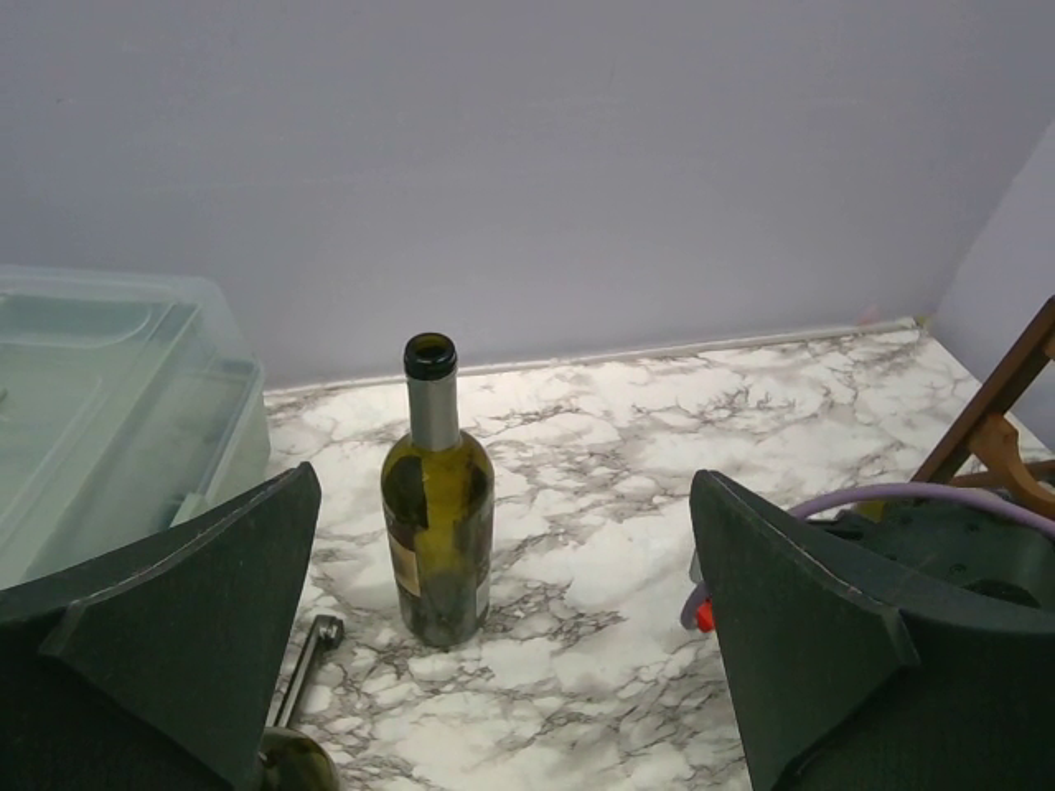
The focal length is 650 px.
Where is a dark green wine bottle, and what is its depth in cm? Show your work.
Position in the image: (437, 477)
Opposite edges: (383, 490), (492, 490)
Size in the image = 492 − 383 = 109 px
True size ≈ 6.9 cm
Depth = focal length × true size / size in the image = 650 × 6.9 / 109 = 41.1 cm
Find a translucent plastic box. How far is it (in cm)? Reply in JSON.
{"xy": [134, 427], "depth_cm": 41.7}
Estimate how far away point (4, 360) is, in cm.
43.2
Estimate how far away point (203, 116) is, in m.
0.526
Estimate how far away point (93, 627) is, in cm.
7.2
